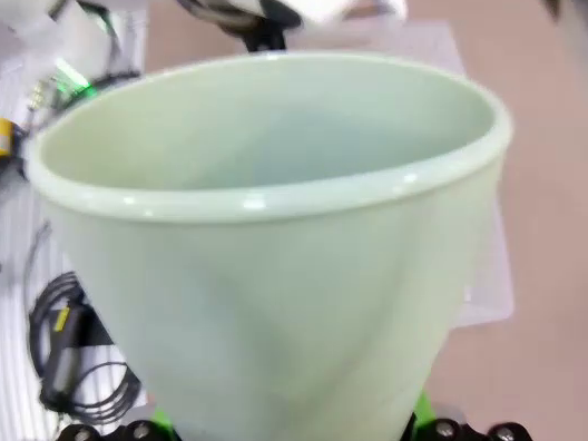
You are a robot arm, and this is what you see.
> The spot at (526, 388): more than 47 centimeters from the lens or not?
no
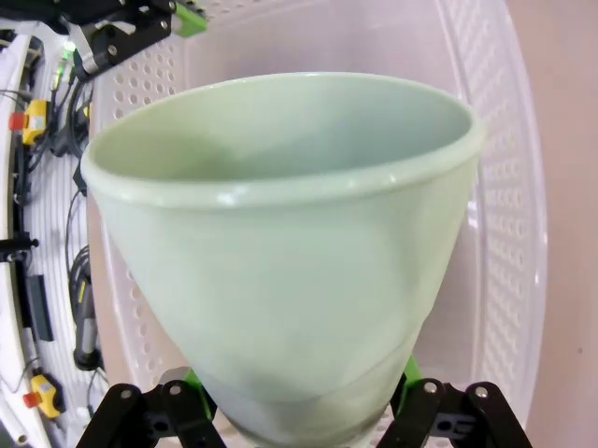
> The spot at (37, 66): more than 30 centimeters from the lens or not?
yes
